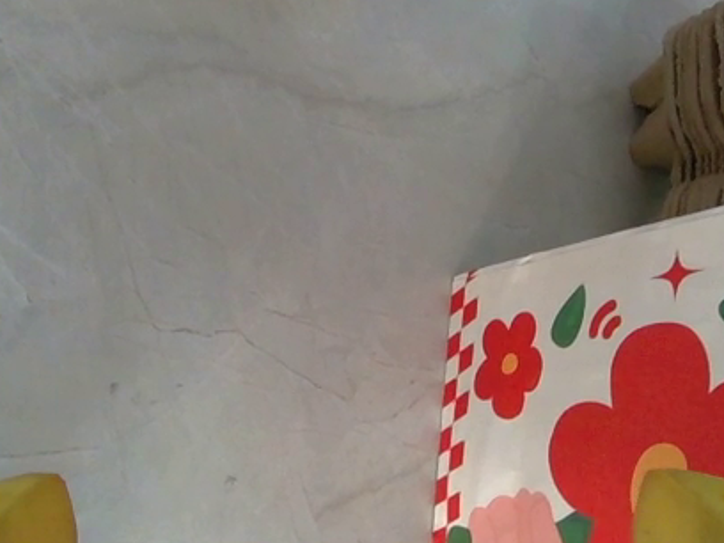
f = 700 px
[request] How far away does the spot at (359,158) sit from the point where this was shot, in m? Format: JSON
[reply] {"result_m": 0.343}
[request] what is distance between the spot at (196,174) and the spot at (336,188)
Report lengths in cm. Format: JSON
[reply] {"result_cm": 6.9}
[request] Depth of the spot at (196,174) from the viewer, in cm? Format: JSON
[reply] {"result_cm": 29.5}
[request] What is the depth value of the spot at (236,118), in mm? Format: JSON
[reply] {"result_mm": 310}
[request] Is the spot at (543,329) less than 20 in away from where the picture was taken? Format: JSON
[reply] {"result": true}
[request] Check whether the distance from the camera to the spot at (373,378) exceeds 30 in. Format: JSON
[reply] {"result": false}
